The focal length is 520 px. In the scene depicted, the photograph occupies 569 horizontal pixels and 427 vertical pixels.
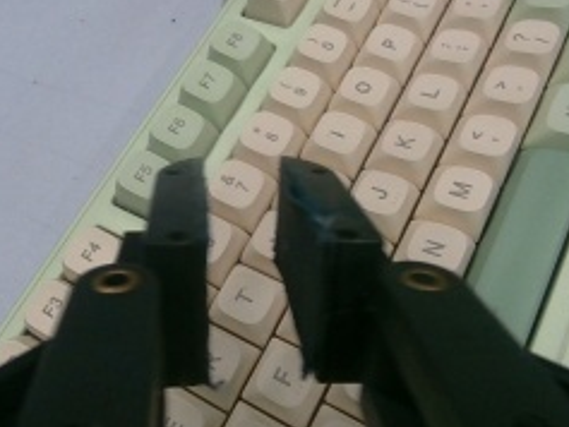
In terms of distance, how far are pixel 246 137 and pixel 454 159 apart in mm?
59

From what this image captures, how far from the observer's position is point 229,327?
0.136 meters

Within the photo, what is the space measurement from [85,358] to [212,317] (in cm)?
7.8

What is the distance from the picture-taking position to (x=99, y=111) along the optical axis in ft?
0.734

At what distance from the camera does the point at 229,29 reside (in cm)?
17.8

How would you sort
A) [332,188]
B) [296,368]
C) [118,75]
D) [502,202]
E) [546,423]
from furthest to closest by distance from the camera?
[118,75], [502,202], [296,368], [332,188], [546,423]

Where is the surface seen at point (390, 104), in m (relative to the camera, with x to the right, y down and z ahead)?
(0.031, -0.033, 0.167)

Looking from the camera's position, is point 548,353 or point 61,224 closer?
point 548,353

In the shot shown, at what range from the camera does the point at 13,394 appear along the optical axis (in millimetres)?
62

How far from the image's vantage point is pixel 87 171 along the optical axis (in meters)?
0.208

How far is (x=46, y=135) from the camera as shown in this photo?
0.222 m

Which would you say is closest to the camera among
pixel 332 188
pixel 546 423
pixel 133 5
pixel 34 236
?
pixel 546 423

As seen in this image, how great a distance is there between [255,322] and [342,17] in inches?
4.14

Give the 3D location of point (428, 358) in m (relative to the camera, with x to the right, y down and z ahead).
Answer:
(0.017, 0.018, 0.065)

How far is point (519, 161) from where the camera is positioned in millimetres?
154

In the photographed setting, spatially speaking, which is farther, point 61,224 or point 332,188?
point 61,224

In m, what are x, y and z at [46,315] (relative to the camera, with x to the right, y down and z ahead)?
(-0.065, 0.028, 0.135)

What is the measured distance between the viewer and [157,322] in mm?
69

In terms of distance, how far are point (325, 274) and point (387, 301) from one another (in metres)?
0.010

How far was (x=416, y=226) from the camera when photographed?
0.145 metres

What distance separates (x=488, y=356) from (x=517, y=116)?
109 millimetres

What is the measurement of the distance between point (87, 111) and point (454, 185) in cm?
15.8

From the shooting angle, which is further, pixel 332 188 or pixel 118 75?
pixel 118 75
